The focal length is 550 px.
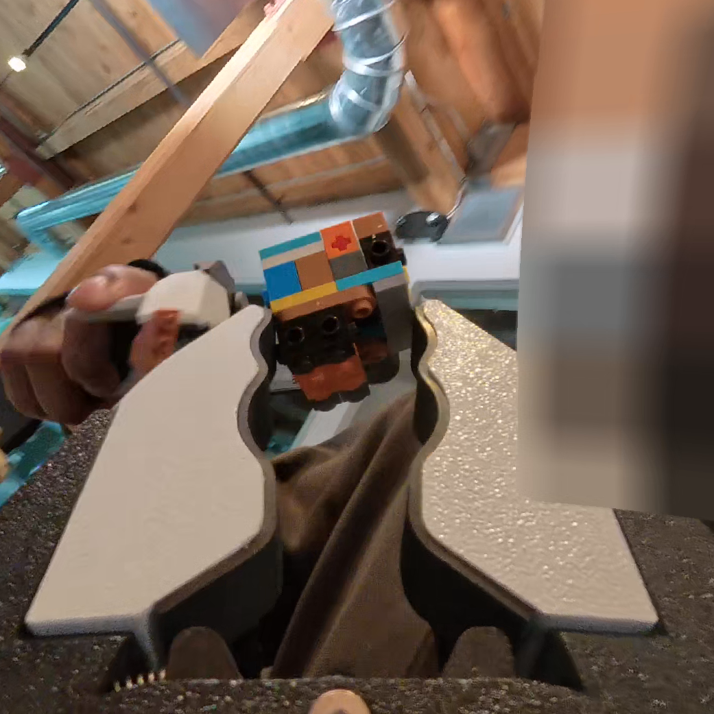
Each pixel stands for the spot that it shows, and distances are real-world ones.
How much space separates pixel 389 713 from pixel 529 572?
0.03 meters

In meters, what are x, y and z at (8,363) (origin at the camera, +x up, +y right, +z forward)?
(-0.003, -0.162, 0.253)

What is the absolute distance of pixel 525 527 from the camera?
0.241 feet

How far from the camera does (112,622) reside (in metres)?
0.06

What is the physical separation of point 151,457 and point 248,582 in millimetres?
25

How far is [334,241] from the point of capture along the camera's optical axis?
135 mm

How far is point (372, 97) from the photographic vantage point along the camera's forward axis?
7.292ft

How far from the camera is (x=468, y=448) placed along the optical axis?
0.09 meters

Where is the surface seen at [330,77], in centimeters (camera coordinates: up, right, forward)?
(151.4, -14.6, 295.7)

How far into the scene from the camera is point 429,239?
2.91 metres

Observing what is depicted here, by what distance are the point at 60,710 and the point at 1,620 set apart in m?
0.01

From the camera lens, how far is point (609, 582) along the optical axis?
67 mm

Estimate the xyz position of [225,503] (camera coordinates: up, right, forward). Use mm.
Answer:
(-20, -18, 76)

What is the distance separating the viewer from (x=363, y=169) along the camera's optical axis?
3.72 m

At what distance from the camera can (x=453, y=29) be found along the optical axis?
8.911 feet
